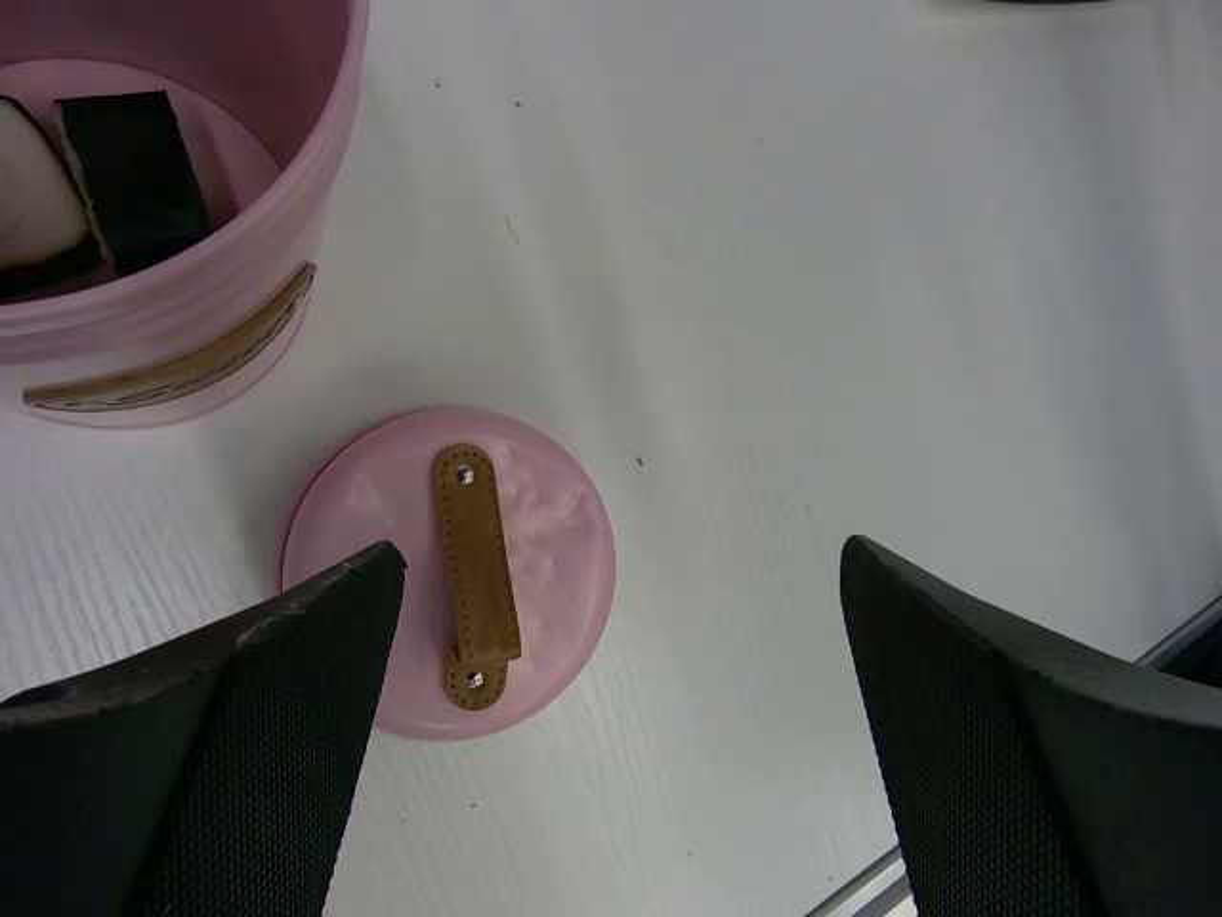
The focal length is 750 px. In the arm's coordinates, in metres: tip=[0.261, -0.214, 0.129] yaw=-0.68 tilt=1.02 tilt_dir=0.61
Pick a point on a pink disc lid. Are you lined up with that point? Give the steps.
Pink disc lid: at (371, 495)
Going straight down, the gripper lands at: (496, 544)
Gap right in the image ≈ -0.036 m
Gap up in the image ≈ 0.014 m
Image right, in the arm's axes = (cos(yaw), sin(yaw)) = (cos(-0.68), sin(-0.68)) = (0.778, -0.629)
Image up, in the arm's axes = (-sin(yaw), cos(yaw)) = (0.629, 0.778)
Move = gap right × image right + gap up × image up = -0.036 × (0.778, -0.629) + 0.014 × (0.629, 0.778) = (-0.019, 0.034) m
Target = tip + move = (0.261, -0.214) + (-0.019, 0.034) = (0.242, -0.180) m
Distance to move = √((-0.019)² + 0.034²) = 0.039 m
Lined up (within 0.02 m)? 0.039 ≥ 0.02, so no
